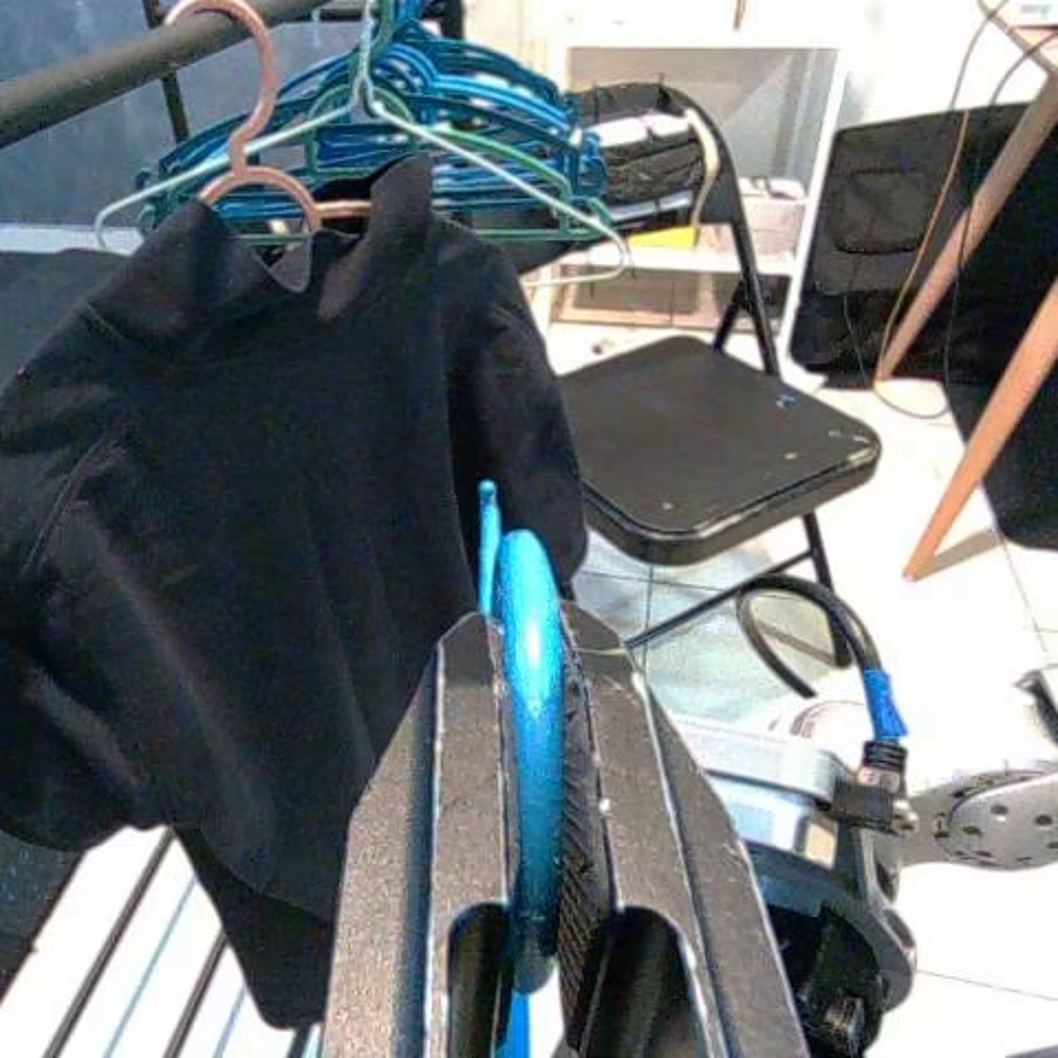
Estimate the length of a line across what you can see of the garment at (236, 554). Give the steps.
True size ≈ 42.3 cm
Opposite edges: (37, 840), (463, 229)
Size in pixels = sqrt((463 - 37)^2 + (840 - 229)^2) = 745 px
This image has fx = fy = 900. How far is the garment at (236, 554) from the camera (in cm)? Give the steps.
Distance = focal length * true size / size in pixels = 900 * 42.3 / 745 = 51.1 cm
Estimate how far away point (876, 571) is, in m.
1.366
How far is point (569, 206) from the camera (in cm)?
62.8
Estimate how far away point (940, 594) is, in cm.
131.8
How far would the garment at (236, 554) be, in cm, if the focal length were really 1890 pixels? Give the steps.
Distance = focal length * true size / size in pixels = 1890 * 42.3 / 745 = 107.3 cm
